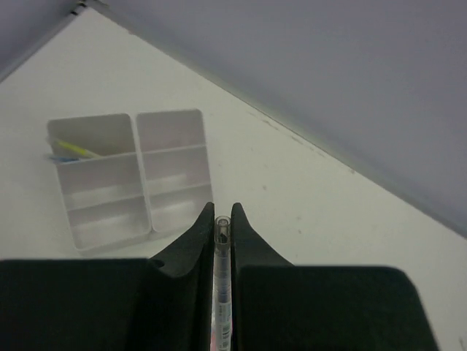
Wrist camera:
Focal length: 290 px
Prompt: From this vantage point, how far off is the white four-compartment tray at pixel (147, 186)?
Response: Roughly 37.6 centimetres from the viewpoint.

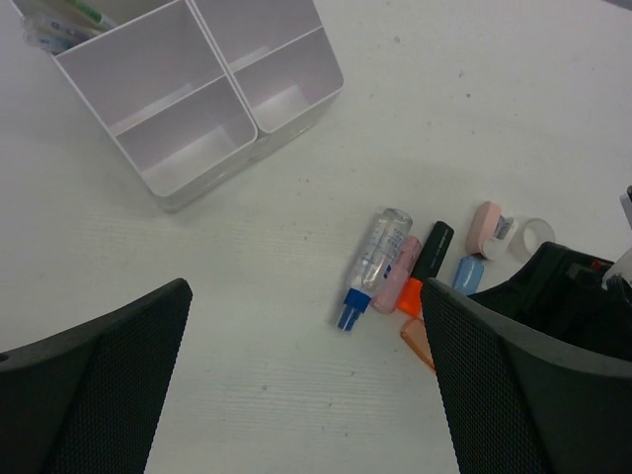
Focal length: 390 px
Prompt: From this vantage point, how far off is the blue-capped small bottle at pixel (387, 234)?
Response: Roughly 37.5 centimetres from the viewpoint.

